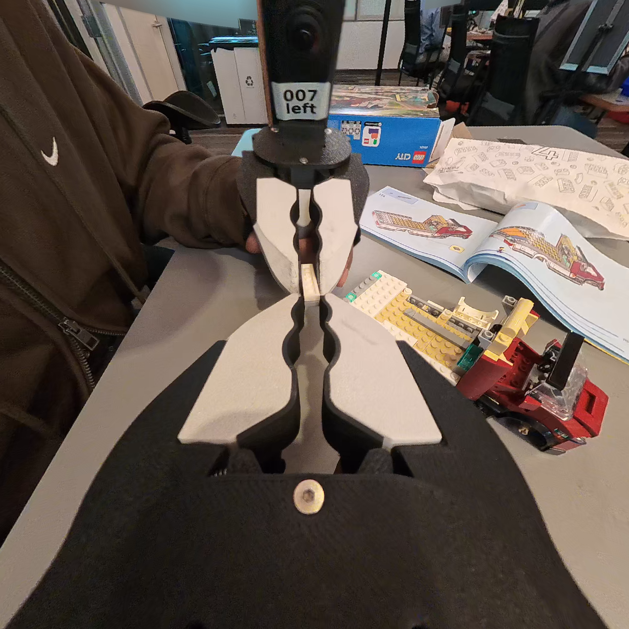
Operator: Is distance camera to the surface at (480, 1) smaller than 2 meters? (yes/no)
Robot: no
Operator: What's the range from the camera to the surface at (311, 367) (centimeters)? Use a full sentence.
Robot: From the viewpoint of this photo, the surface at (311, 367) is 22.4 centimeters away.
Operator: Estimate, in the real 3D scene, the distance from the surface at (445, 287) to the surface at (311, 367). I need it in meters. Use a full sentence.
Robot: A straight line from the surface at (445, 287) to the surface at (311, 367) would be 0.173 meters long.
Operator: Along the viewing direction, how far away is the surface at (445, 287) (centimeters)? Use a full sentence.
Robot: From where the picture was taken, the surface at (445, 287) is about 28.4 centimeters away.
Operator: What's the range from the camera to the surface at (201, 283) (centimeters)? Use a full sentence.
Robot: The depth of the surface at (201, 283) is 29.2 centimeters.
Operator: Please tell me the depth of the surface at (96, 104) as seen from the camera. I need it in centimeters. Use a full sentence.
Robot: The depth of the surface at (96, 104) is 25.8 centimeters.
